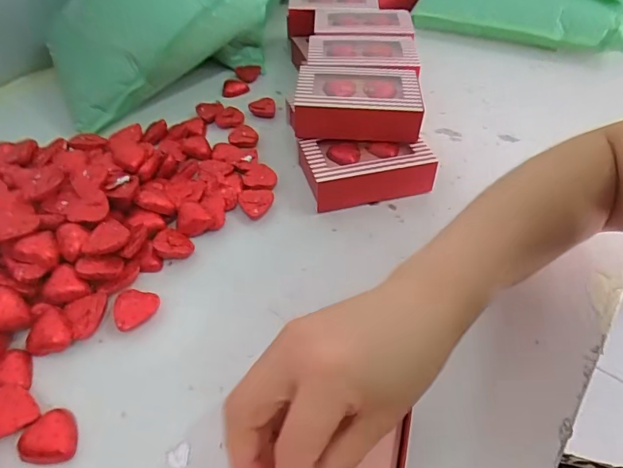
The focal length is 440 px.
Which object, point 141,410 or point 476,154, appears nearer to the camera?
point 141,410

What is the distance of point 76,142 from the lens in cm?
43.4

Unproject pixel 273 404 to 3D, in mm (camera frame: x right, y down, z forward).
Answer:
(-17, 76, 199)

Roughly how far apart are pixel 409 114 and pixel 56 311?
32.4 centimetres

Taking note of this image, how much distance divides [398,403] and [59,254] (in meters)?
0.269

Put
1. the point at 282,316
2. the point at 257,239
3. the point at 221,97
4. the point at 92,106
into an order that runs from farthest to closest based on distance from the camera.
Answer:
the point at 221,97, the point at 92,106, the point at 257,239, the point at 282,316

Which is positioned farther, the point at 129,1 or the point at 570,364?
the point at 129,1

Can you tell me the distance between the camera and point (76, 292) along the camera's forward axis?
1.070 ft

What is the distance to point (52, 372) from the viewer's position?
0.300 m

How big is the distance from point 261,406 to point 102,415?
14.4 cm

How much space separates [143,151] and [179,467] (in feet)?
0.941

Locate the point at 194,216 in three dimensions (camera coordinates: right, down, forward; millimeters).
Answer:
(-100, -15, 379)

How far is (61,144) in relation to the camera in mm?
432

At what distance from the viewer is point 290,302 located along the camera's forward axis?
0.338 metres

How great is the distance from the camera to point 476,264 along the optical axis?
24.3 cm

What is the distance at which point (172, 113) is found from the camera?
54.3 centimetres

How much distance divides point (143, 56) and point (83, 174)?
0.621 feet

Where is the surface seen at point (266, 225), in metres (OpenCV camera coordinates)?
(-0.040, -0.007, 0.395)

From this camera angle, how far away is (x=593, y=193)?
0.290 metres

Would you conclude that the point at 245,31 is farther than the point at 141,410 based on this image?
Yes

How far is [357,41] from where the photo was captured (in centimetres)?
48.9

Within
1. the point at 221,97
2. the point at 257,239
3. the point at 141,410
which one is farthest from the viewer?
the point at 221,97

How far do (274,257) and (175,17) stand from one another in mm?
319
